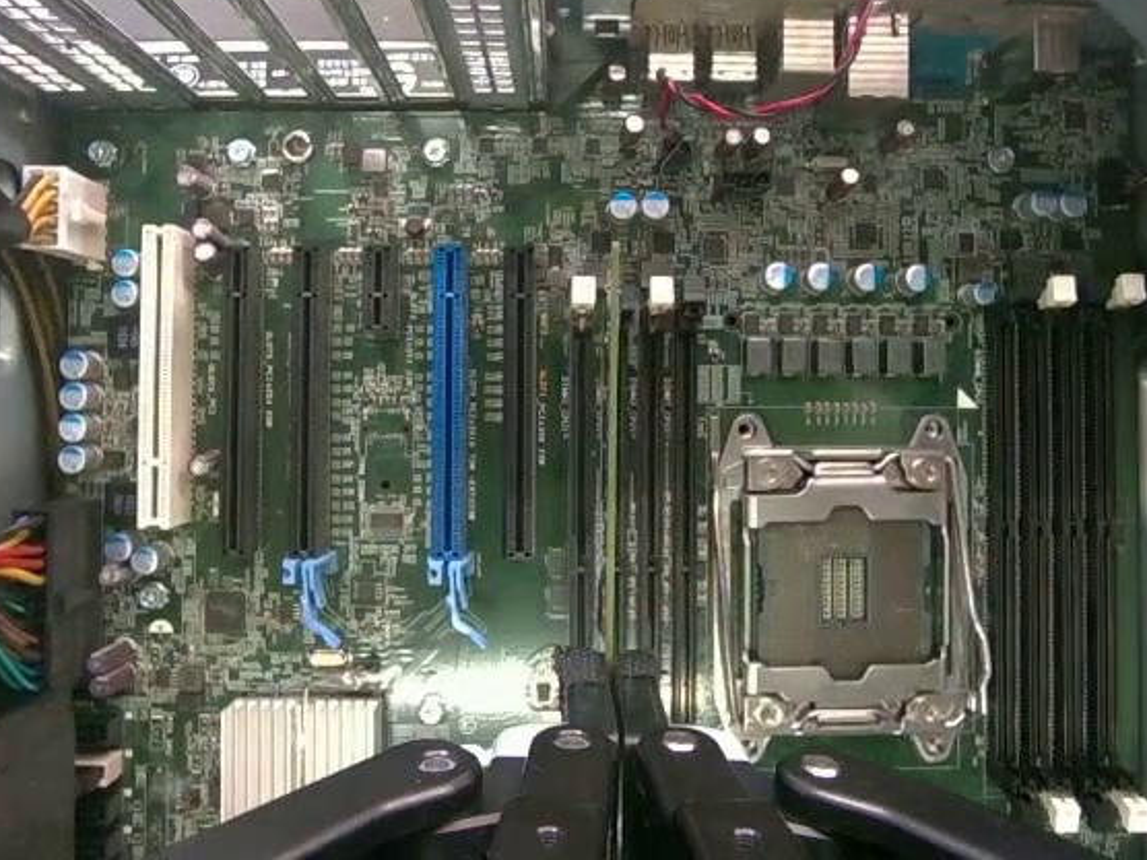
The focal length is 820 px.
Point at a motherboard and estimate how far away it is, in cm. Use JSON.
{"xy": [502, 390], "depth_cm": 24.3}
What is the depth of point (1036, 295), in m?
0.23
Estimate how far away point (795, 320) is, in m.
0.24
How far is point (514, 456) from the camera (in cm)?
24.0
